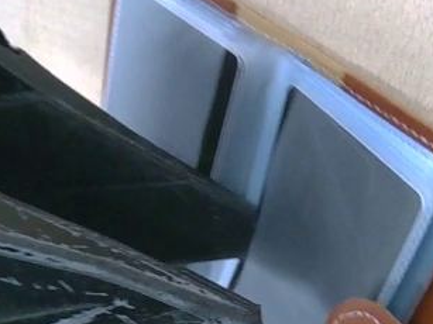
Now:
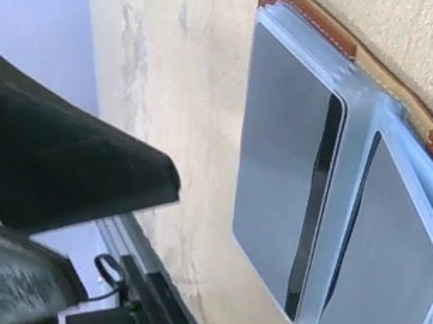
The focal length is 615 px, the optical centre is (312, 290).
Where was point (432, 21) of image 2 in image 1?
out of view
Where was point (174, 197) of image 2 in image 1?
moved
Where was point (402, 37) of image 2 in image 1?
out of view
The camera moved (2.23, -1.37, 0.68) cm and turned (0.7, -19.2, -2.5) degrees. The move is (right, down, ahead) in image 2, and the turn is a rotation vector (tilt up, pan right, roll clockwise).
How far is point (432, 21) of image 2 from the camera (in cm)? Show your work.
Same point in image 1: out of view, so can't triangulate
Depth by eye ≈ 14.4 cm
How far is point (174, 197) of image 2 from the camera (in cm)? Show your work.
Same point in image 1: it moved, so can't triangulate
Depth by eye ≈ 20.3 cm
